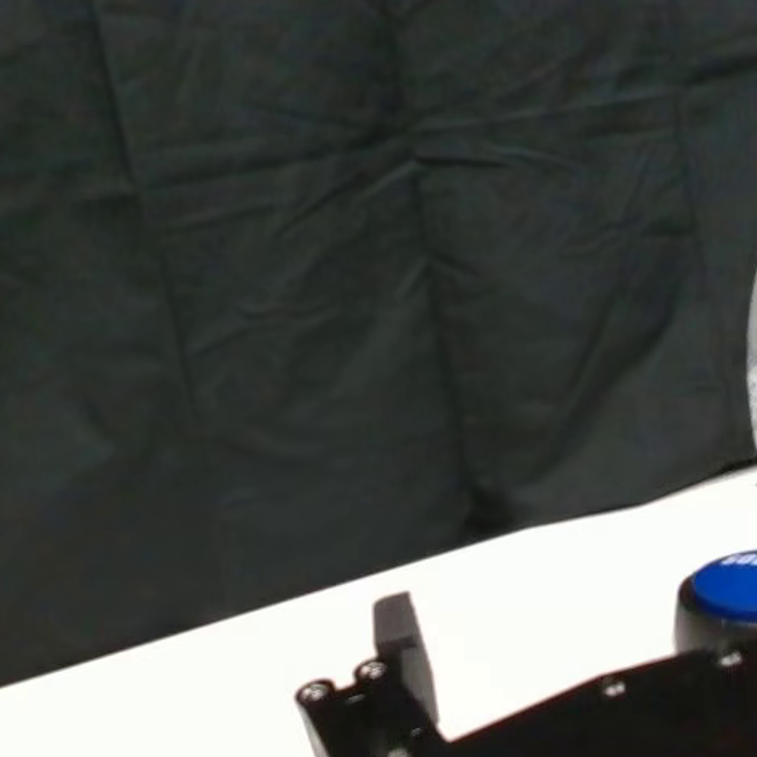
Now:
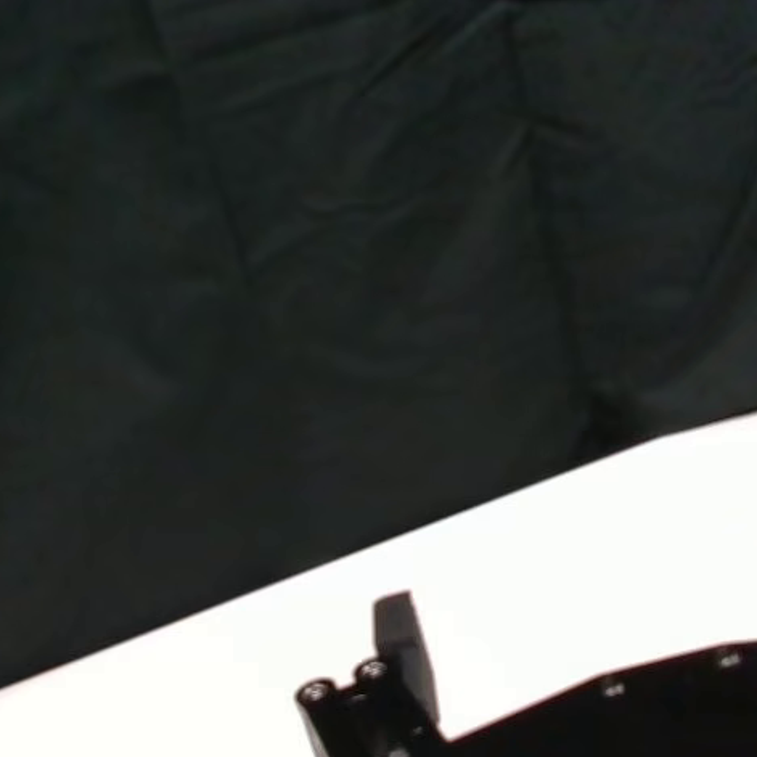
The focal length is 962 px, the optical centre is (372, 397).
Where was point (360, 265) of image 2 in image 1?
[281, 360]
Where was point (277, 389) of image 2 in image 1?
[201, 459]
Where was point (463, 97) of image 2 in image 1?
[376, 233]
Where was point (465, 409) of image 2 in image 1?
[362, 490]
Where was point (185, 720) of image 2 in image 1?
[92, 734]
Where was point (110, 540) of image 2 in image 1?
[40, 580]
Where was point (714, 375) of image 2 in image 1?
[572, 478]
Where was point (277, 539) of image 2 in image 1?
[188, 592]
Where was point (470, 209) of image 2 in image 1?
[376, 323]
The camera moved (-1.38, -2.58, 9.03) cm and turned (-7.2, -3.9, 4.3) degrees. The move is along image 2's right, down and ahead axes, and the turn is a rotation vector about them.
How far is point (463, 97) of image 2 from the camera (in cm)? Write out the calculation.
Same point in image 1: (376, 233)
Lens distortion: small
Without the rotation = (376, 233) rotated by (7.2, 3.9, -4.3) degrees = (425, 102)
Shift in x = 425 − 463 = -38 px
Pixels from centre = 425 − 372 = 53 px
Depth = (focal length × move right − pixels from centre × move ahead) / shift = (962 × (-1.38) − 53 × 9.03) / (-38) = (-1327.56 − 478.59) / (-38) = -1806.15 / (-38) = 47.5 cm
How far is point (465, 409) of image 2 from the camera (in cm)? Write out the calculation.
Same point in image 1: (362, 490)
Lens distortion: small
Without the rotation = (362, 490) rotated by (7.2, 3.9, -4.3) degrees = (430, 367)
Shift in y = 367 − 409 = -42 px
Pixels from centre = 367 − 397 = -30 px
Depth = (focal length × move down − pixels from centre × move ahead) / shift = (962 × (-2.58) − (-30) × 9.03) / (-42) = (-2481.96 − (-270.9)) / (-42) = -2211.06 / (-42) = 52.6 cm
